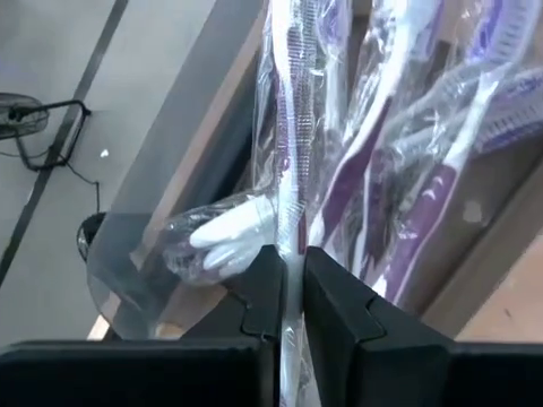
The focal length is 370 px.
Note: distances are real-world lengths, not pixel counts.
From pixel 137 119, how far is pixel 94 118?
0.244 metres

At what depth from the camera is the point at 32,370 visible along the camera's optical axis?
34mm

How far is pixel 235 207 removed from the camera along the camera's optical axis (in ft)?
0.591

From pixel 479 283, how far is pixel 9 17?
7.860 feet

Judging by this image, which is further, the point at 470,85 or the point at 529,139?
the point at 529,139

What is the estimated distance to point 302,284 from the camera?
9.0 centimetres

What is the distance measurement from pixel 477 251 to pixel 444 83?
0.080 metres

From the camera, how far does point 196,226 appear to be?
184 mm

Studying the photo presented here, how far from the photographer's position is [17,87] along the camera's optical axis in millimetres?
1750

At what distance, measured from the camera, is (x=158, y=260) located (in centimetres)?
19.0

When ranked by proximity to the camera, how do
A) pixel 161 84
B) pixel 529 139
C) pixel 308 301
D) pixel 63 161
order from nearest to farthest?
pixel 308 301
pixel 529 139
pixel 161 84
pixel 63 161

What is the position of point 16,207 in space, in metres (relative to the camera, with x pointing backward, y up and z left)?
(-1.710, -0.019, 1.236)

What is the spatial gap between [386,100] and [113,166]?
149.5 cm

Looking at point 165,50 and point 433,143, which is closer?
point 433,143

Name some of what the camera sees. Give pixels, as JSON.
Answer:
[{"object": "wrapped purple toothbrush", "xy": [284, 170]}]

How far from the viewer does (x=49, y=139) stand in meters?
1.600

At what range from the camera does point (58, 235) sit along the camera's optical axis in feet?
5.167

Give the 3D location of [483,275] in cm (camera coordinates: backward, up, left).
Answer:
(-17.0, -3.3, -9.7)
